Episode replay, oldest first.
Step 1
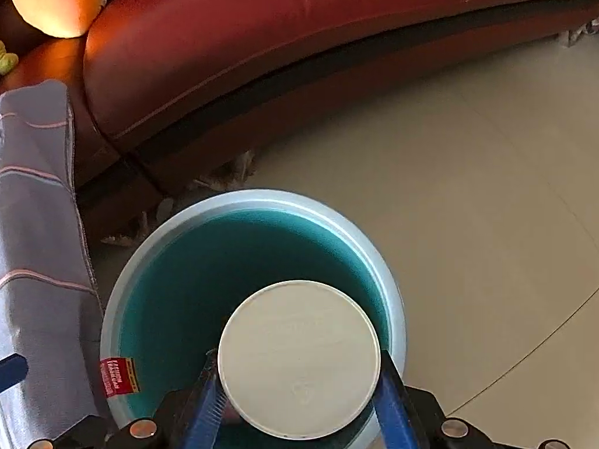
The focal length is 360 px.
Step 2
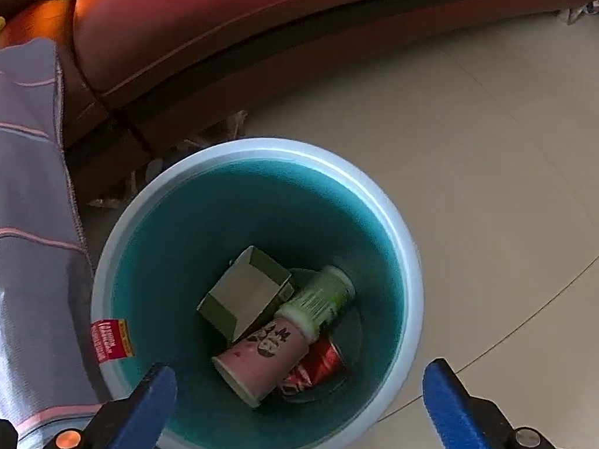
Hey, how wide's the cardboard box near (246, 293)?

6.7 cm

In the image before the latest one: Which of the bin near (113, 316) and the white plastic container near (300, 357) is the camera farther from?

The bin

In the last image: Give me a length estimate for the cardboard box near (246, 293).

9.7 cm

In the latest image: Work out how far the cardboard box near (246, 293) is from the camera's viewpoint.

37.7 cm

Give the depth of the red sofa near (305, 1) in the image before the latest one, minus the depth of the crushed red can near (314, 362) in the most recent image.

6.5 cm

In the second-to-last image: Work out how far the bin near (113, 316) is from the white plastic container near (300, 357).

21.8 cm

